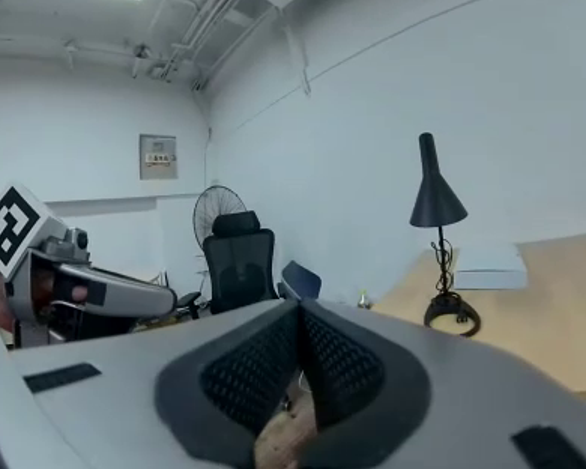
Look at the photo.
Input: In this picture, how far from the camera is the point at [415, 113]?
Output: 110.2 cm
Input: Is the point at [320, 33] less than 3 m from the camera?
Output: Yep
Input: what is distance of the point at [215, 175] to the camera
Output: 283.4 cm
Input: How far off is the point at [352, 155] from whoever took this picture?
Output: 145.9 cm
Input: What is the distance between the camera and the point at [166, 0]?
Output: 117.0 cm
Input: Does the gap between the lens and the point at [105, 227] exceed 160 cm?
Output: Yep
